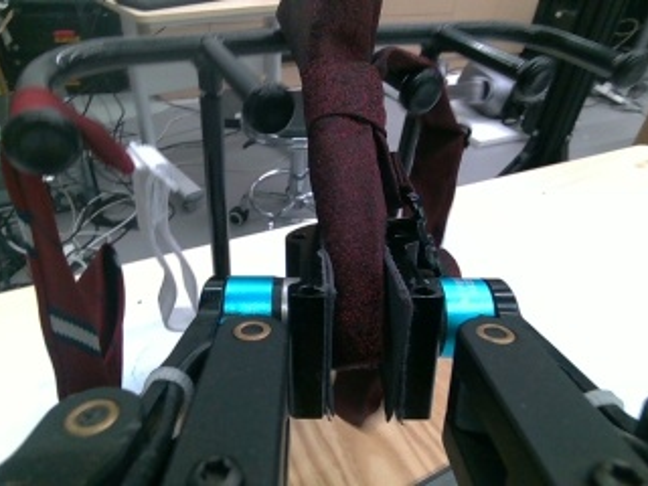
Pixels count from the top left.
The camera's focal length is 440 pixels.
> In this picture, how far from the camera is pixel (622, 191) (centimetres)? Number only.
48.2
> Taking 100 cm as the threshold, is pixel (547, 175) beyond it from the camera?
no
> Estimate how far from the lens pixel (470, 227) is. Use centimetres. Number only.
40.1
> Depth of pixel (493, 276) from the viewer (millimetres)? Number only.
350
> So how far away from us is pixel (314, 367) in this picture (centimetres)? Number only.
8.1
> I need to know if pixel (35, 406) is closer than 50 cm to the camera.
yes
